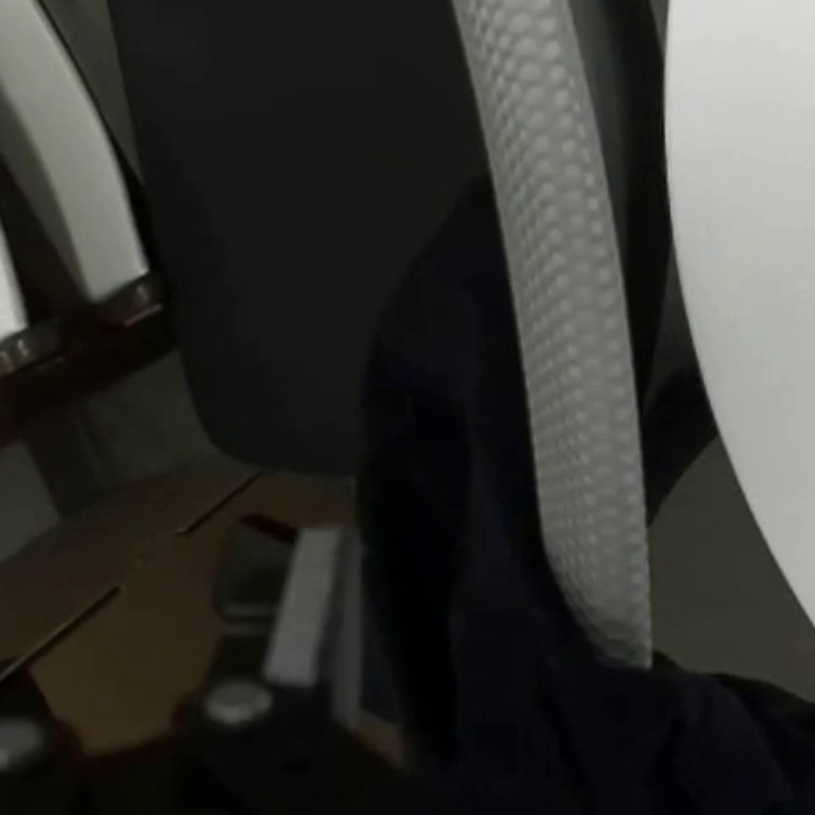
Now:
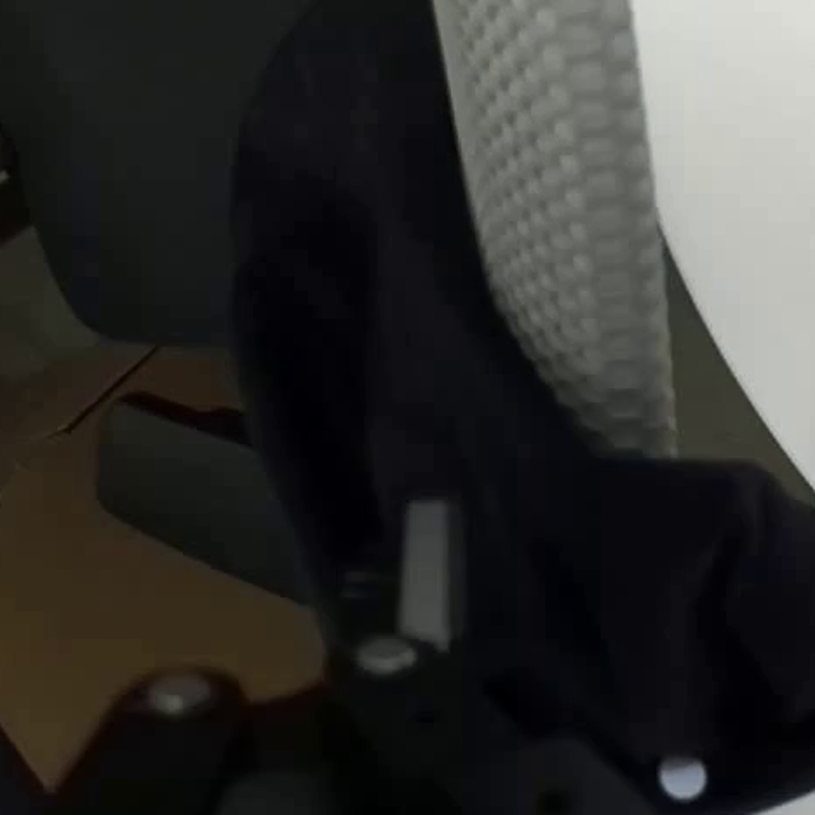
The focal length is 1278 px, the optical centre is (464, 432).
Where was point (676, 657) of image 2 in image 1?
[648, 792]
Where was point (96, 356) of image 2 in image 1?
[214, 465]
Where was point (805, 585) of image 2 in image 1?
[740, 753]
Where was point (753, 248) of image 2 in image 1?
[799, 450]
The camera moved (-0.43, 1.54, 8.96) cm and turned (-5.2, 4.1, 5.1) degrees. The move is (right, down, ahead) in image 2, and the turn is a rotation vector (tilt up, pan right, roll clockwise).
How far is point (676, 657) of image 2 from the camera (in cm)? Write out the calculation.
In image 1: (648, 792)
Lens distortion: small
With the camera's turn undone = (648, 792) rotated by (5.2, -4.1, -5.1) degrees = (578, 654)
Parallax in x = 578 - 676 = -98 px
Pixels from centre = 578 - 464 = 114 px
Depth = (focal length * move right - pixels from centre * move ahead) / parallax = (1278 * (-0.43) - 114 * 8.96) / (-98) = (-549.54 - 1021.44) / (-98) = -1570.98 / (-98) = 16.0 cm
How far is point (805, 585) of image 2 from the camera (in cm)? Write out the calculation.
In image 1: (740, 753)
Lens distortion: small
With the camera's turn undone = (740, 753) rotated by (5.2, -4.1, -5.1) degrees = (663, 608)
Parallax in x = 663 - 805 = -142 px
Pixels from centre = 663 - 464 = 199 px
Depth = (focal length * move right - pixels from centre * move ahead) / parallax = (1278 * (-0.43) - 199 * 8.96) / (-142) = (-549.54 - 1783.04) / (-142) = -2332.58 / (-142) = 16.4 cm
